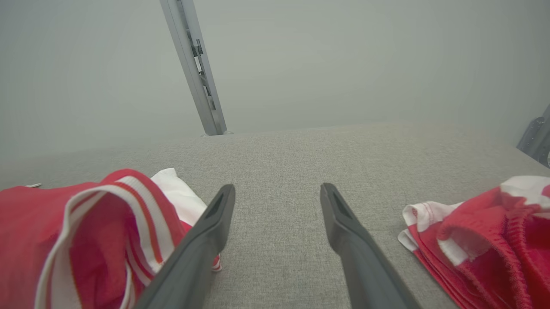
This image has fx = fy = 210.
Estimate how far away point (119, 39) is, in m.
0.533
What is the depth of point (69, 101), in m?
0.640
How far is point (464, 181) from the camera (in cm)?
22.0
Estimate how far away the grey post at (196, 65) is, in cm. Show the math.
True size ≈ 7.5 cm
Opposite edges: (183, 69), (209, 62)
Size in the image = √((209 − 183)² + (69 − 62)²) = 27 px
Distance = focal length × true size / size in the image = 210 × 7.5 / 27 = 58.3 cm
